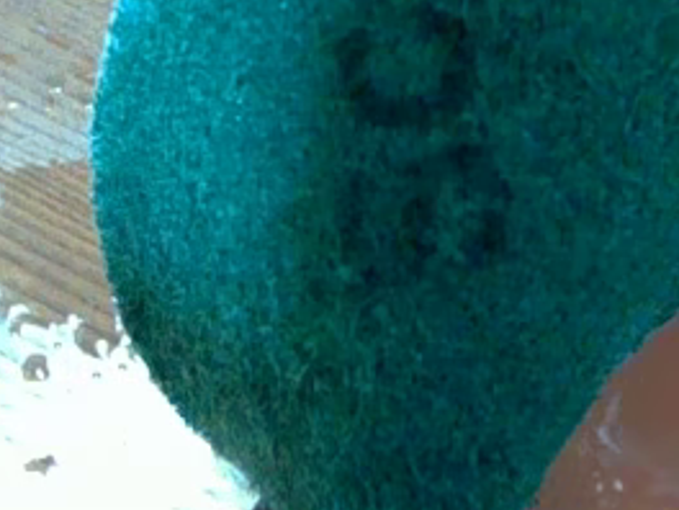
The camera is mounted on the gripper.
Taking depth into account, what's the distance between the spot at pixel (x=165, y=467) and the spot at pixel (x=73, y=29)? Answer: My estimate is 13.1 centimetres.
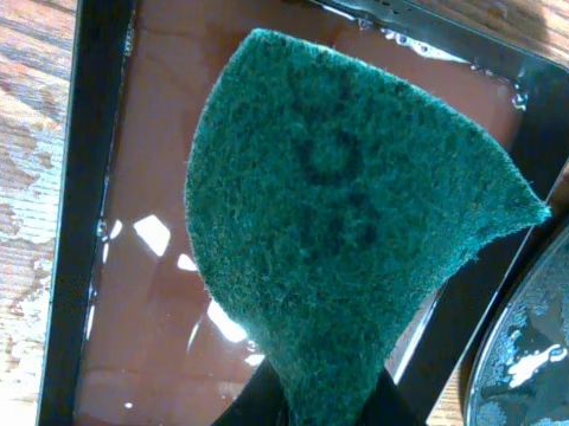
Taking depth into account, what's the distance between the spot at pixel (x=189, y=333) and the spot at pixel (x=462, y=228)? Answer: My estimate is 17.8 centimetres.
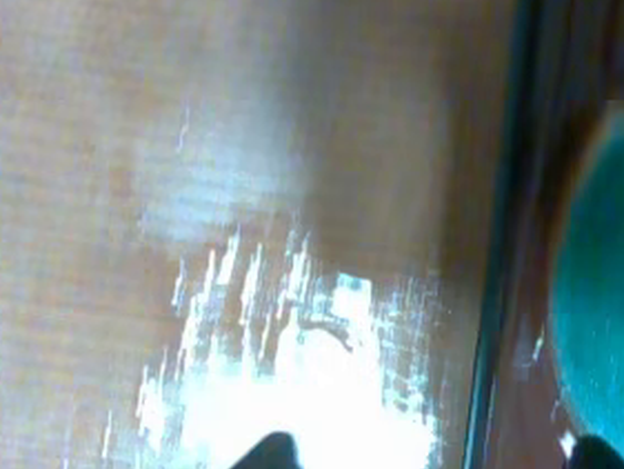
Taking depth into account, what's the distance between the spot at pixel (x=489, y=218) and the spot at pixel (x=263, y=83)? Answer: My estimate is 5.3 centimetres.
